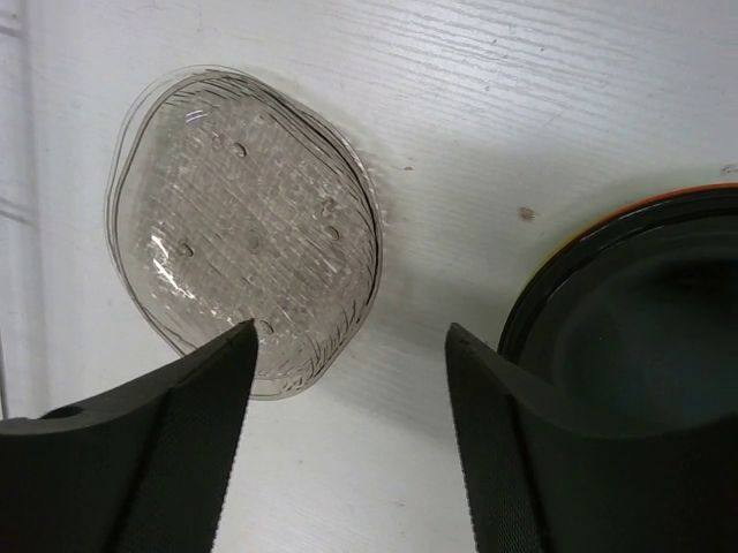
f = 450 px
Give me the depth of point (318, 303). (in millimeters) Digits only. 238
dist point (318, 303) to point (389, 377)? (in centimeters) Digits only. 5.4
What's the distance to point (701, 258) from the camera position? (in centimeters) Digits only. 15.5
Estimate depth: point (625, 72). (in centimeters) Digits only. 16.8
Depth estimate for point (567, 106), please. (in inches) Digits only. 7.0
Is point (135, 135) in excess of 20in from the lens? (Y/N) N
